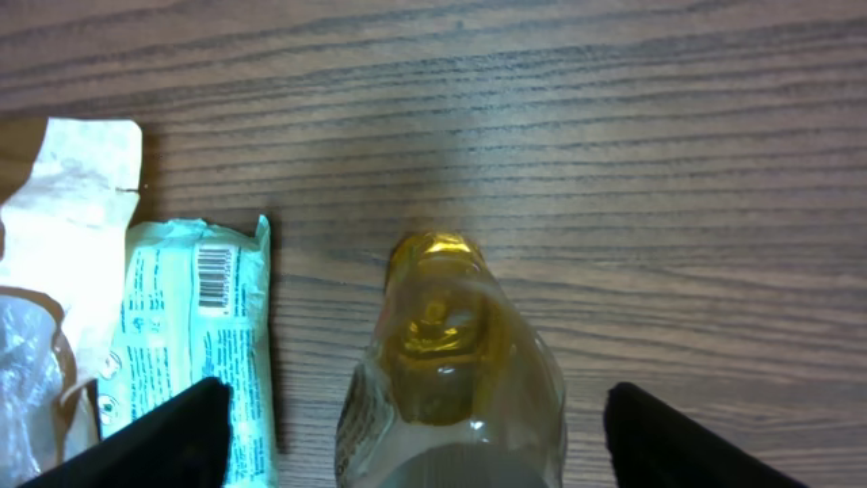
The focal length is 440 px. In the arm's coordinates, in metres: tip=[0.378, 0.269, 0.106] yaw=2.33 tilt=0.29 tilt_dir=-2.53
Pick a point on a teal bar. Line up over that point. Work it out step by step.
Teal bar: at (191, 340)
Where the gripper would land: (420, 283)
Offset right in the image ≈ -0.095 m
Offset up in the image ≈ -0.019 m
Image right, in the arm's axes = (cos(yaw), sin(yaw)) = (cos(2.33), sin(2.33)) = (-0.688, 0.725)
Image up, in the arm's axes = (-sin(yaw), cos(yaw)) = (-0.725, -0.688)
Move = offset right × image right + offset up × image up = -0.095 × (-0.688, 0.725) + (-0.019) × (-0.725, -0.688) = (0.079, -0.056) m
New position = tip + move = (0.378, 0.269) + (0.079, -0.056) = (0.457, 0.213) m
Length of the move = √(0.079² + (-0.056)²) = 0.097 m
Lined up already (within 0.02 m)? 0.097 ≥ 0.02, so no
